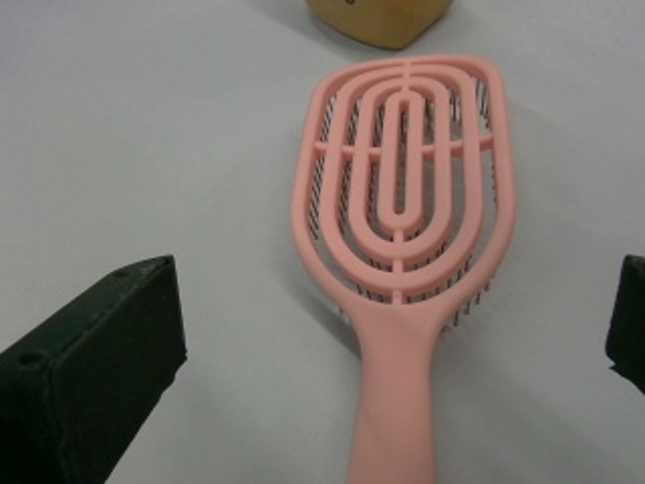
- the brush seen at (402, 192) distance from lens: 148mm
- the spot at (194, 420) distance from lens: 148mm
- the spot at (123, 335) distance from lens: 74mm
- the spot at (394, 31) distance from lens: 215mm
